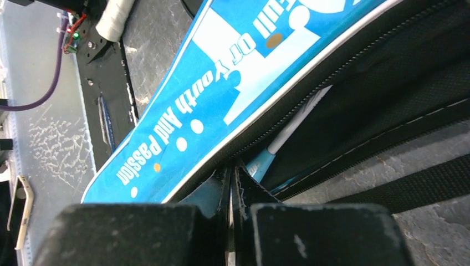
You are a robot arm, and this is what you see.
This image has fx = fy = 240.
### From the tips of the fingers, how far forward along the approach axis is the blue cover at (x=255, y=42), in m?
0.060

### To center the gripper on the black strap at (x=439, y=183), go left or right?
right

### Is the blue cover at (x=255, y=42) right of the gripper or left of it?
right

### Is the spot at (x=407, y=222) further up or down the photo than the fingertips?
down

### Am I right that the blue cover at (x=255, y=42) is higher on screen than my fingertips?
yes

